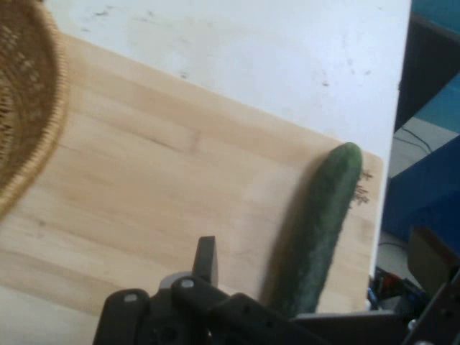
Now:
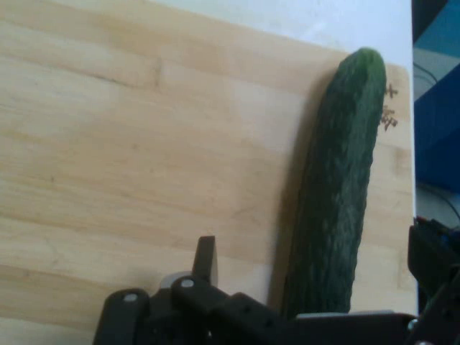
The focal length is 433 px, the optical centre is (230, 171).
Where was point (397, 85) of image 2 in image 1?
[373, 171]
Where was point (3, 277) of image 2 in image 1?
[70, 278]
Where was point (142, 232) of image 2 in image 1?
[169, 259]
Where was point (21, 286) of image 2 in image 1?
[82, 286]
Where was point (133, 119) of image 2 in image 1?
[173, 174]
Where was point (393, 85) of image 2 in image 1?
[370, 171]
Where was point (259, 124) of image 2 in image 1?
[264, 189]
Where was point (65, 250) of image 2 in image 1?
[114, 264]
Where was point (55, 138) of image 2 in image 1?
[117, 182]
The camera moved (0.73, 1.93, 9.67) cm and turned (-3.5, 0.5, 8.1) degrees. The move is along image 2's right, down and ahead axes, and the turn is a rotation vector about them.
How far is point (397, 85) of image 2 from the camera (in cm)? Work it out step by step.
In image 1: (373, 171)
Lens distortion: small
Corrected for the turn = (373, 171) rotated by (3.5, -0.5, -8.1) degrees = (366, 125)
Shift in y = 125 - 85 = 40 px
Pixels from centre = 125 - 171 = -46 px
Depth = (focal length * move down - pixels from centre * move ahead) / shift = (433 * 1.93 - (-46) * 9.67) / 40 = (835.69 - (-444.82)) / 40 = 1280.51 / 40 = 32.0 cm
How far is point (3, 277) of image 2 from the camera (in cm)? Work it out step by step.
In image 1: (70, 278)
Lens distortion: small
Corrected for the turn = (70, 278) rotated by (3.5, -0.5, -8.1) degrees = (83, 272)
Shift in x = 83 - 3 = 80 px
Pixels from centre = 83 - 230 = -147 px
Depth = (focal length * move right - pixels from centre * move ahead) / shift = (433 * 0.73 - (-147) * 9.67) / 80 = (316.09 - (-1421.49)) / 80 = 1737.58 / 80 = 21.7 cm
